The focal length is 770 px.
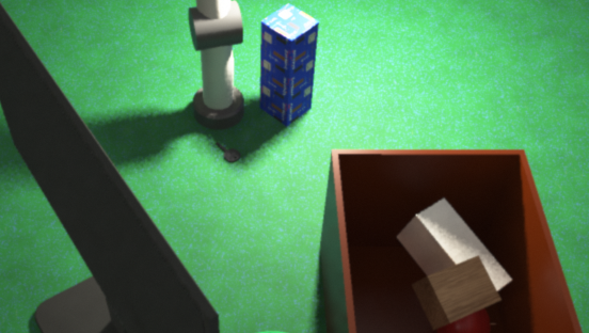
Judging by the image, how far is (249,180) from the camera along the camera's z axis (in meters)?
1.286

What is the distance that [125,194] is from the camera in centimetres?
62.2

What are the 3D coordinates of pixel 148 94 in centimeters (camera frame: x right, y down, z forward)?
(-26.7, -13.2, 140.7)

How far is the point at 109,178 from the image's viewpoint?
643mm

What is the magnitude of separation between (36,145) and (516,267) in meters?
0.650

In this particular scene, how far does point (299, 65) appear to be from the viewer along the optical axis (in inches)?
50.41

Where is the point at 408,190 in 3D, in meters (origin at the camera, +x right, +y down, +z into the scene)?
(0.160, 0.034, 1.106)

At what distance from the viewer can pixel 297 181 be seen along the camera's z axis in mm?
1289

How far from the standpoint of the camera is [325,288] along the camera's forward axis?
1123 millimetres

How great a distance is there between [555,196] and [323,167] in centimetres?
38.1

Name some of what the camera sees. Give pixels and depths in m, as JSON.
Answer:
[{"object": "monitor", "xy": [98, 234], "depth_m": 0.808}, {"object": "box", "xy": [287, 63], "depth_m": 1.259}, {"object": "block", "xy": [456, 291], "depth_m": 0.947}]

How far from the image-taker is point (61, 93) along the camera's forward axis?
2.276 ft

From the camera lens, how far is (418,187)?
1.101 metres

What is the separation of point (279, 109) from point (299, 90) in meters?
0.054
